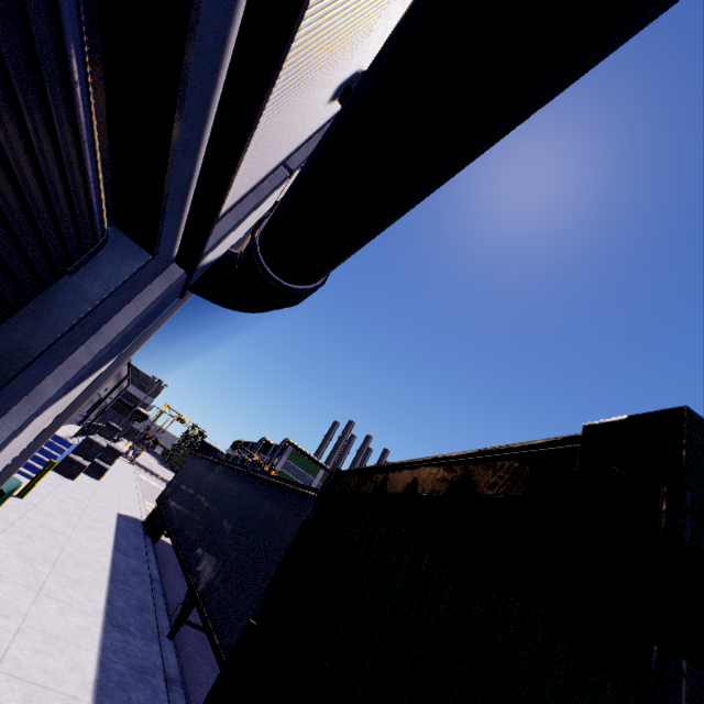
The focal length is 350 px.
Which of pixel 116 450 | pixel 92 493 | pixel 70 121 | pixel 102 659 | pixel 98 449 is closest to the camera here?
pixel 70 121

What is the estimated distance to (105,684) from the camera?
16.9 ft

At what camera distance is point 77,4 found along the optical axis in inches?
58.2

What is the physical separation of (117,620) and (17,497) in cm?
595

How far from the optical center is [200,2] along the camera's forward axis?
146 centimetres

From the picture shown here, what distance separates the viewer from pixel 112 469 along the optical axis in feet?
93.2

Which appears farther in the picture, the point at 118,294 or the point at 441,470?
the point at 118,294

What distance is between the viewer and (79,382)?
13.3 feet

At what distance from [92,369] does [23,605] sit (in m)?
4.87

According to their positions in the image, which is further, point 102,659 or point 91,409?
point 91,409

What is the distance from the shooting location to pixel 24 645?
4957 mm

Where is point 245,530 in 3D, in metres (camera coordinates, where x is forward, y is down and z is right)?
(7.69, 3.91, -2.32)

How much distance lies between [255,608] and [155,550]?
1157 centimetres

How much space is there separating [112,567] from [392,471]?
1158 centimetres

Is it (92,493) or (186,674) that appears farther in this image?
(92,493)

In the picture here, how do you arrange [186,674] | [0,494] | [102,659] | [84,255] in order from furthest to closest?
[186,674] > [0,494] > [102,659] > [84,255]

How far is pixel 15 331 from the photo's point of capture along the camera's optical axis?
9.34 ft

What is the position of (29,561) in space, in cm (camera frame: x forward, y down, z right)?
(717, 427, -658)

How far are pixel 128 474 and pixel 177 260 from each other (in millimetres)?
33959

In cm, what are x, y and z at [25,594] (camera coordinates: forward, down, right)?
(607, 418, -562)

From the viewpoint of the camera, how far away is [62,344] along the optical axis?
132 inches

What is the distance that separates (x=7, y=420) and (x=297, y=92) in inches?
173

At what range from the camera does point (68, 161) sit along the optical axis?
2066 mm
